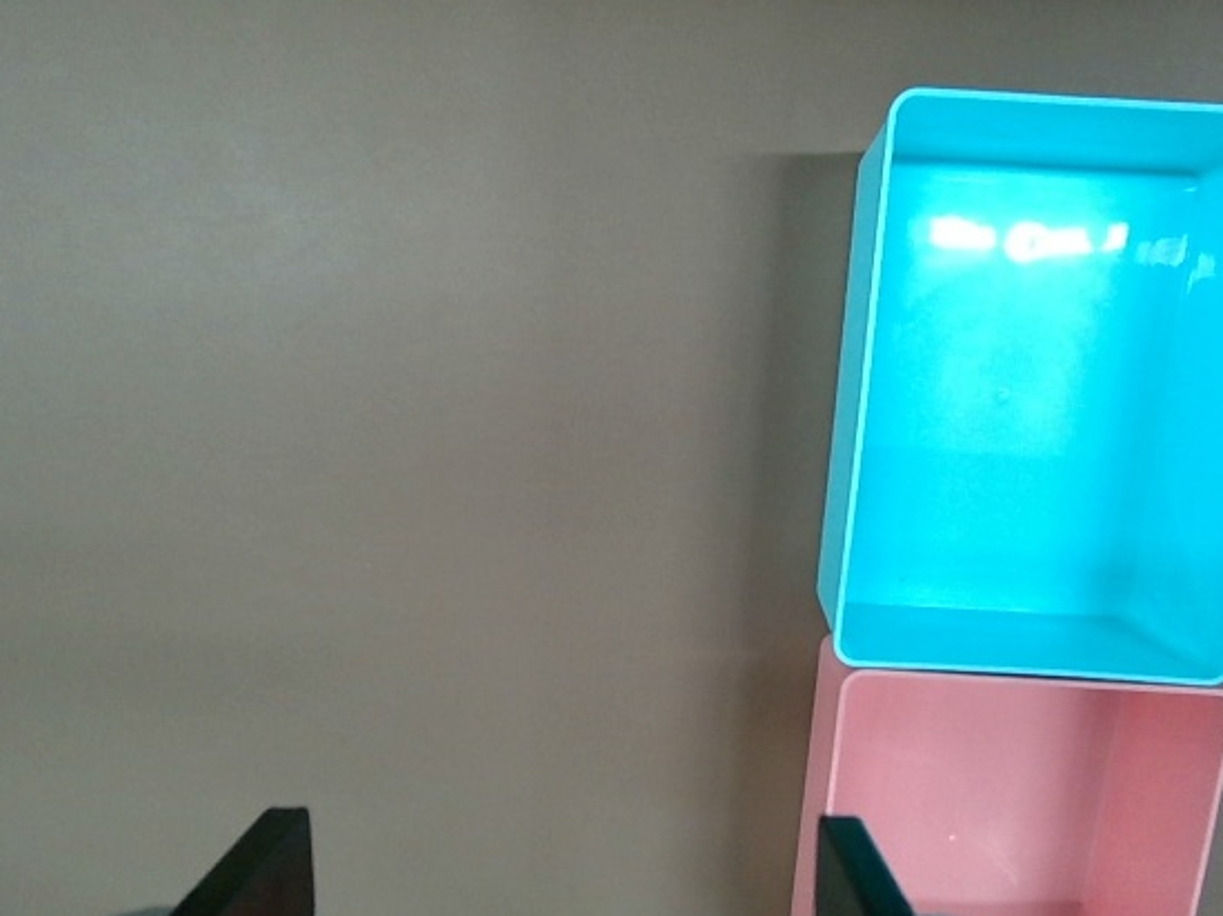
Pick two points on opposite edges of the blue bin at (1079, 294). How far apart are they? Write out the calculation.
Real span ≈ 32.5 cm
Edges: (1046, 675), (1102, 100)
Span in pixels = √((1102 − 1046)² + (675 − 100)²) = 578 px
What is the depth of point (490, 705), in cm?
62.3
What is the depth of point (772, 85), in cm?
53.9
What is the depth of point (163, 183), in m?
0.555
